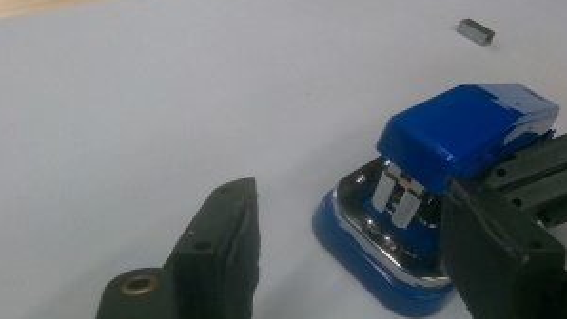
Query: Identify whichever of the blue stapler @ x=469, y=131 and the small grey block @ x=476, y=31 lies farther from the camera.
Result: The small grey block.
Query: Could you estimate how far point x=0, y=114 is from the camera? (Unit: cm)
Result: 18.6 cm.
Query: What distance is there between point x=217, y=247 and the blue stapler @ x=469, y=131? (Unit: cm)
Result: 7.7 cm.
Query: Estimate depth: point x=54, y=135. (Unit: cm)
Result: 18.0 cm.
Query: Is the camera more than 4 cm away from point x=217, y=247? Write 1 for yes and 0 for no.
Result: 1
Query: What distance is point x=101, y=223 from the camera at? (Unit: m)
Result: 0.151 m.
